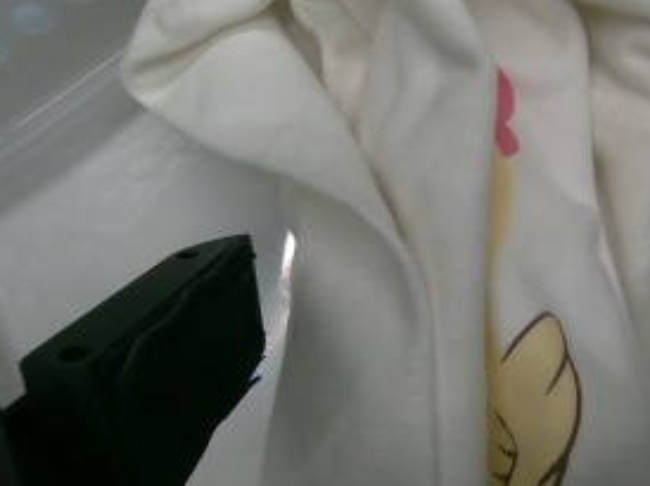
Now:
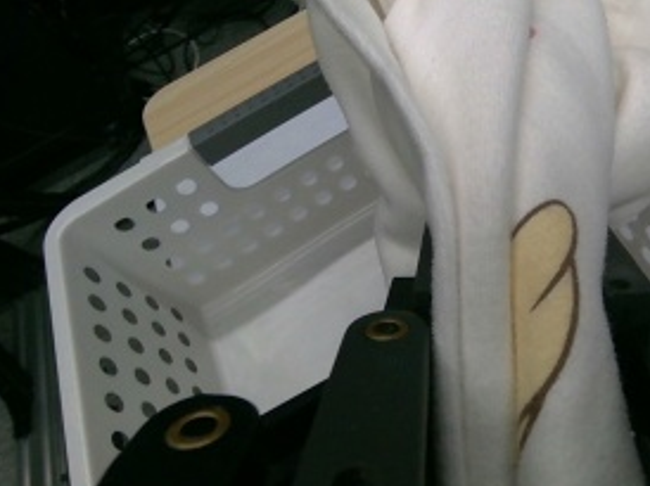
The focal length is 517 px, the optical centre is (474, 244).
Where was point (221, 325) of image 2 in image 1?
out of view
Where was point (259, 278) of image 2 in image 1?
[36, 120]
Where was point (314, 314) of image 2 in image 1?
[148, 182]
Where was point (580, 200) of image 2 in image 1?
moved
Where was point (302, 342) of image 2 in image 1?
[132, 233]
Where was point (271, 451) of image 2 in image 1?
on the gripper
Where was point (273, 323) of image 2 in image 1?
[75, 201]
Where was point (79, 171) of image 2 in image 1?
out of view
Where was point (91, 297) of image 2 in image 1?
out of view
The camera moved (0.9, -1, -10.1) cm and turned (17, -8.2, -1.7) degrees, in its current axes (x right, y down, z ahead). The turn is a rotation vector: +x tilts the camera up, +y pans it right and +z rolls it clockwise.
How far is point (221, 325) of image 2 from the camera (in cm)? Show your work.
Same point in image 1: out of view, so can't triangulate
Depth ~ 26.2 cm
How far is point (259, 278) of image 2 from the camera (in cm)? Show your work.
Same point in image 1: (36, 120)
Lens distortion: small
Corrected for the turn = (36, 120) rotated by (-17, 8.2, 1.7) degrees = (161, 270)
Disparity in x = 161 - 259 = -98 px
Pixels from centre = 161 - 474 = -313 px
Depth = (focal length * move right - pixels from centre * move ahead) / disparity = (517 * 0.9 - (-313) * (-10.1)) / (-98) = (465.3 - 3161.3) / (-98) = -2696 / (-98) = 27.5 cm
